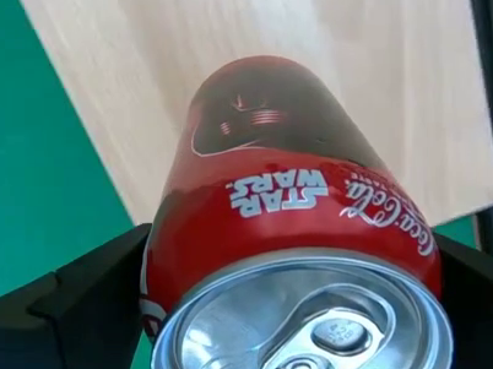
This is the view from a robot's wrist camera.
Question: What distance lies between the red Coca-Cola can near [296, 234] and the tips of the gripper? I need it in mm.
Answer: 45

